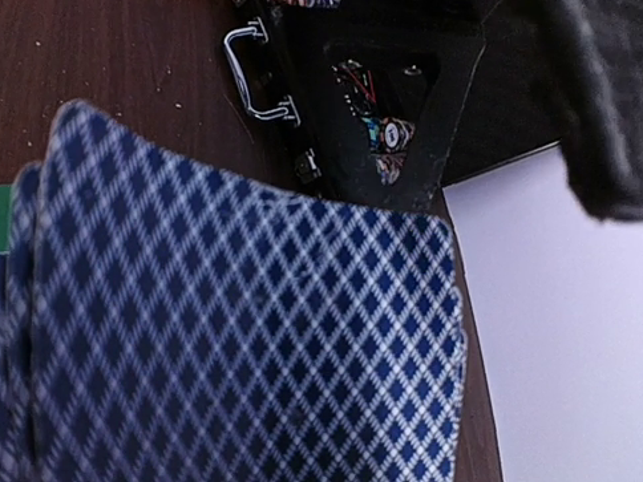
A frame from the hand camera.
<question>Along the viewing direction, how far away is the surface at <276, 303>, in inches?</question>
<answer>2.4</answer>
<question>does the surface at <342, 278> sit further than 3 inches away from the lens
(Y/N)</question>
<answer>N</answer>
<question>How far from the camera would you say the surface at <8, 339> is, in inches?</question>
<answer>1.9</answer>
